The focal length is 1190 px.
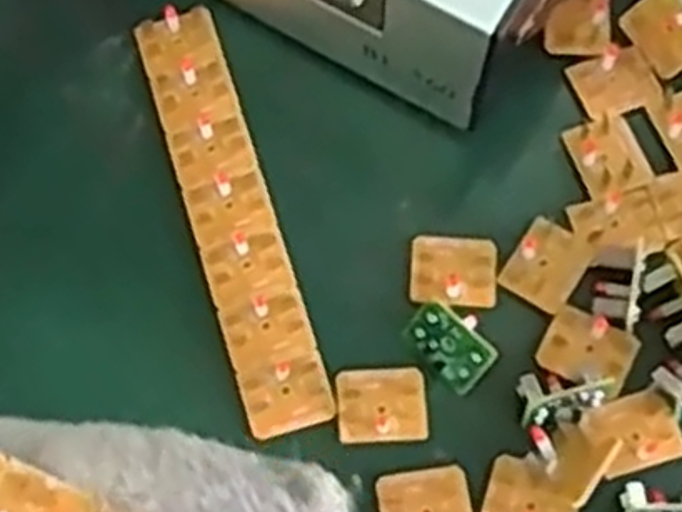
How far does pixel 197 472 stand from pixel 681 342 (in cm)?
19.9

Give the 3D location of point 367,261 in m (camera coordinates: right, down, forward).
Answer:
(0.009, 0.002, 0.430)

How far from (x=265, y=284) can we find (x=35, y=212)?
0.313 feet

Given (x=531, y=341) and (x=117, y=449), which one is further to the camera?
(x=531, y=341)

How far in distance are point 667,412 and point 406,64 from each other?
0.149 meters

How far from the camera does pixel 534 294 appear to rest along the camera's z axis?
0.422m

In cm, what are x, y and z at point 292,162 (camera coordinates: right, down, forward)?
(-1.8, -3.5, 44.2)

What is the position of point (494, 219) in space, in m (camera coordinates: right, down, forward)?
(0.056, -0.013, 0.439)

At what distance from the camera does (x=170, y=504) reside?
28.7 centimetres

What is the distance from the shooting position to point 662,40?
0.453 metres

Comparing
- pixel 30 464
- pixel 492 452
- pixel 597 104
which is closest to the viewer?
pixel 30 464

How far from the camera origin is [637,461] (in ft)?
1.329

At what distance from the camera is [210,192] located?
433mm

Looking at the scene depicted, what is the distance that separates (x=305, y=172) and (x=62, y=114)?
99 millimetres

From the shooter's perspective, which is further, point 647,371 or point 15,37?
point 15,37

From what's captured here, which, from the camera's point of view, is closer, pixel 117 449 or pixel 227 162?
pixel 117 449

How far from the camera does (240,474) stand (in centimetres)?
29.1

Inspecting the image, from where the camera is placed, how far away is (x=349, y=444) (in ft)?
1.336

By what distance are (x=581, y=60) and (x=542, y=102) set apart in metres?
0.021

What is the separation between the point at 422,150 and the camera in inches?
17.75

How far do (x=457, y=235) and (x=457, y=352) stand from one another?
4.7 centimetres

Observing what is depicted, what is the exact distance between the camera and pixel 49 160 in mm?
450

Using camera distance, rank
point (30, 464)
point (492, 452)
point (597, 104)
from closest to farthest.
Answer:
point (30, 464) < point (492, 452) < point (597, 104)
